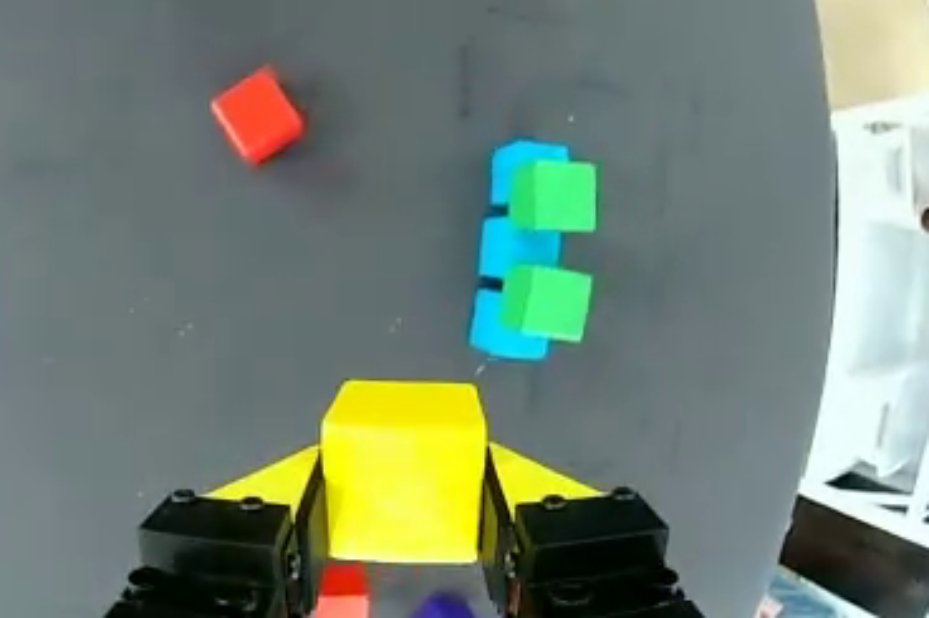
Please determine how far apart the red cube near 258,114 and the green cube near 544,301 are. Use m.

approximately 0.147 metres

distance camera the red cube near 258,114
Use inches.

approximately 8.6 inches

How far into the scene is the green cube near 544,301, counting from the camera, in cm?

approximately 22.2 centimetres

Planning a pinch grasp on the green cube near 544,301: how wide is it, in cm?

approximately 3.7 centimetres

